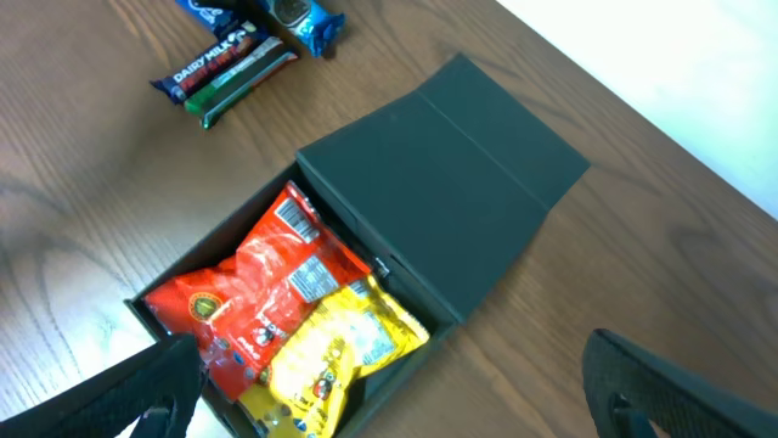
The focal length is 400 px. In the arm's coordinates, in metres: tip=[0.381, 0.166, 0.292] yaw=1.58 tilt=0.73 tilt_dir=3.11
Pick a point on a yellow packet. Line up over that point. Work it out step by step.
Yellow packet: pixel (360, 332)
Going straight down, the gripper lands at: (376, 345)
Offset right in the image ≈ -0.014 m
Offset up in the image ≈ 0.010 m
Image right, in the arm's axes = (cos(yaw), sin(yaw)) = (cos(1.58), sin(1.58)) = (-0.009, 1.000)
Image up, in the arm's axes = (-sin(yaw), cos(yaw)) = (-1.000, -0.009)
Move = offset right × image right + offset up × image up = -0.014 × (-0.009, 1.000) + 0.010 × (-1.000, -0.009) = (-0.010, -0.014) m
New position = tip + move = (0.381, 0.166) + (-0.010, -0.014) = (0.371, 0.152) m
Distance to move = √((-0.010)² + (-0.014)²) = 0.017 m
Lined up before moving (within 0.02 m)? 0.017 < 0.02, so yes
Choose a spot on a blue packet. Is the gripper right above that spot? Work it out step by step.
Blue packet: pixel (306, 23)
Going straight down, the gripper lands at: (376, 345)
Offset right in the image ≈ -0.079 m
Offset up in the image ≈ 0.330 m
Image right, in the arm's axes = (cos(yaw), sin(yaw)) = (cos(1.58), sin(1.58)) = (-0.009, 1.000)
Image up, in the arm's axes = (-sin(yaw), cos(yaw)) = (-1.000, -0.009)
Move = offset right × image right + offset up × image up = -0.079 × (-0.009, 1.000) + 0.330 × (-1.000, -0.009) = (-0.329, -0.082) m
New position = tip + move = (0.381, 0.166) + (-0.329, -0.082) = (0.052, 0.084) m
Distance to move = √((-0.329)² + (-0.082)²) = 0.339 m
Lined up (within 0.02 m)? 0.339 ≥ 0.02, so no
